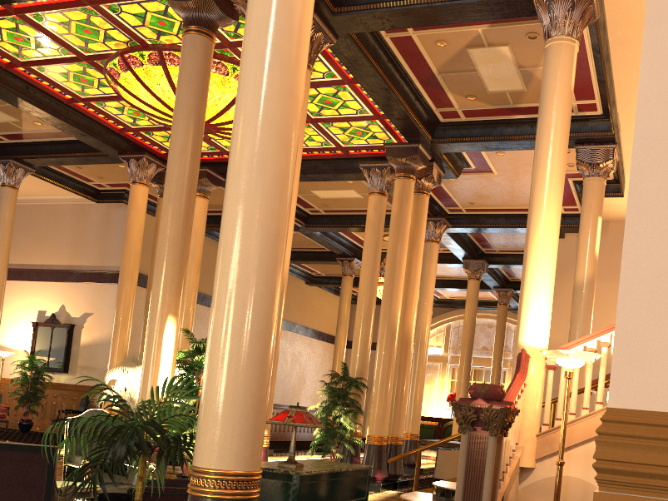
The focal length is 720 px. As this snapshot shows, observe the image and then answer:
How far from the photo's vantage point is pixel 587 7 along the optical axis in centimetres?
797

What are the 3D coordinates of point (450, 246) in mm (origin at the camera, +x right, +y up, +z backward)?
(3091, 107, -19380)

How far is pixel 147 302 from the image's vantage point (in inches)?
609

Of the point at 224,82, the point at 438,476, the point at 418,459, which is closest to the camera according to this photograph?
the point at 418,459

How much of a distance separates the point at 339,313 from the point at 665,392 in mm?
20387

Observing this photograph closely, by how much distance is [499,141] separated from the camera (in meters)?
12.2

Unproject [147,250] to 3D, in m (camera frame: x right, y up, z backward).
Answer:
(-4.82, -0.06, -19.88)

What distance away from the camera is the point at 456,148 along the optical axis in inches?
500

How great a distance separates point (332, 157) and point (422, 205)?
7.36 ft

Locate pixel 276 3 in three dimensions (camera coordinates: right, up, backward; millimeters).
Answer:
(-297, 1246, -4106)

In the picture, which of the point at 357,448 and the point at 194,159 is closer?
the point at 194,159

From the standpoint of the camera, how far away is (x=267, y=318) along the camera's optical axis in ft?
12.5

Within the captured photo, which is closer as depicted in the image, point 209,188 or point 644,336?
point 644,336

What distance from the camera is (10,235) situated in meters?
16.6

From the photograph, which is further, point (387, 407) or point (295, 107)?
point (387, 407)

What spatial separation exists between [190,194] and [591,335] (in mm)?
4696

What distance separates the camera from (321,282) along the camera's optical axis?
27.3 m

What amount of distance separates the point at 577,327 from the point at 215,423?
28.7 ft

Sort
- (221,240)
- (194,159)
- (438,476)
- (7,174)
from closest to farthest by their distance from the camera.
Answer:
(221,240)
(194,159)
(438,476)
(7,174)

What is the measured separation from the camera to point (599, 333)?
7.11 metres

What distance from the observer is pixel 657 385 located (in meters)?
1.61

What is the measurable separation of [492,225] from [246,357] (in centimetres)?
1406

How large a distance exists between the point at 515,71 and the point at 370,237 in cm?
428
